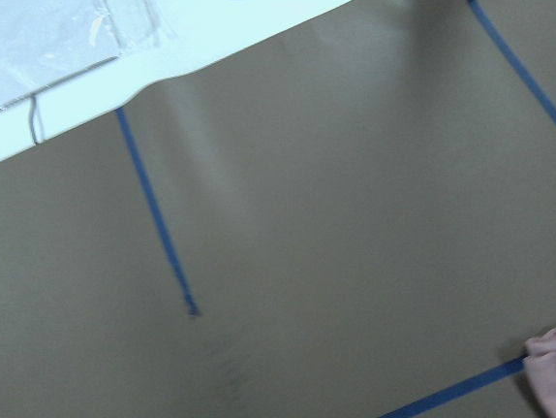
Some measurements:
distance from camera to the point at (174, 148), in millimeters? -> Roughly 486 mm from the viewpoint.
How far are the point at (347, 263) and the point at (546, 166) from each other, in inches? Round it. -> They're about 8 in apart.
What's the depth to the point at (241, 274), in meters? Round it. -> Its depth is about 0.43 m.
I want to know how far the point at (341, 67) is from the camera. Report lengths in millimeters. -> That's 487 mm.
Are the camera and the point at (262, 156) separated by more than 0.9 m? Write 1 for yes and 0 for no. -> 0
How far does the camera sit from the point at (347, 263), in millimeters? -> I'd say 418 mm.
